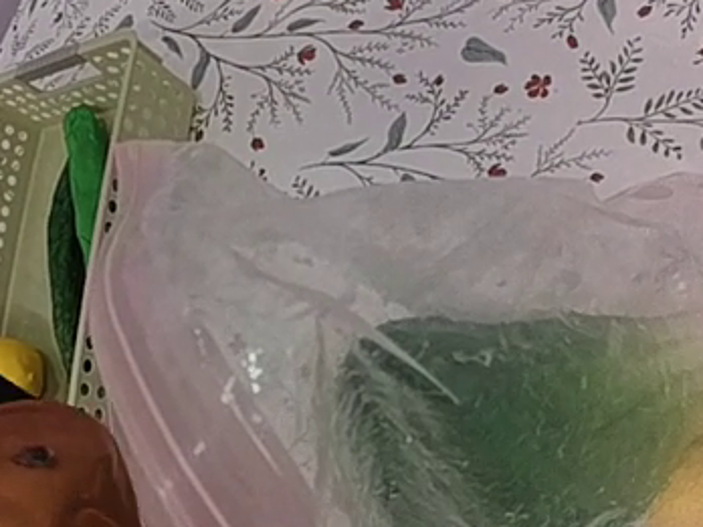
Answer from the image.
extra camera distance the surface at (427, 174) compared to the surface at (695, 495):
15.8 cm
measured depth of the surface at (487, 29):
41.9 cm
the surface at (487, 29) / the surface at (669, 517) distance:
30.5 cm
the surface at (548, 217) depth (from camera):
34.4 cm
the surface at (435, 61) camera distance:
43.0 cm
